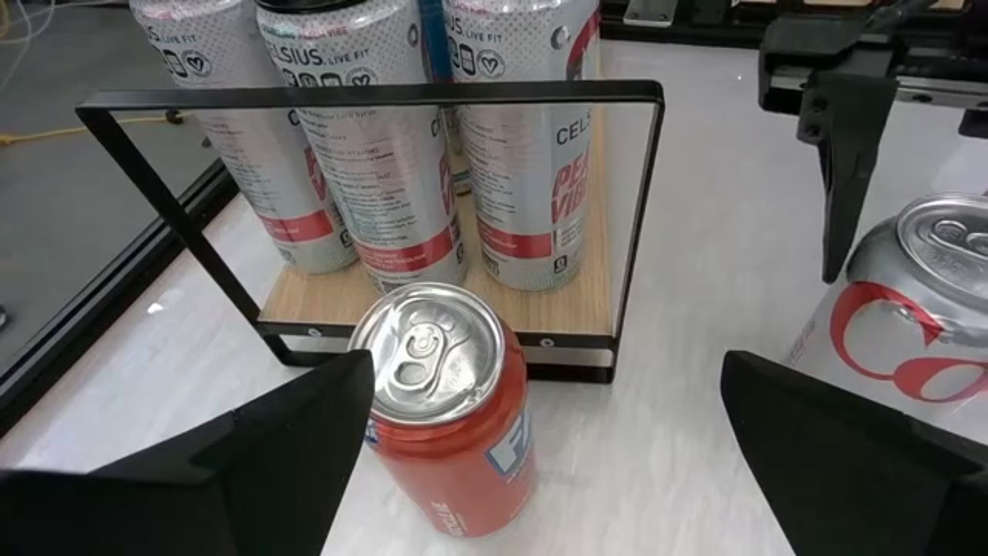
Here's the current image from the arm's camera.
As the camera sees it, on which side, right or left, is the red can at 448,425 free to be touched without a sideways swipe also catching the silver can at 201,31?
Right.

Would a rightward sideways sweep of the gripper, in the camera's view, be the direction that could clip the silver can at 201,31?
No.

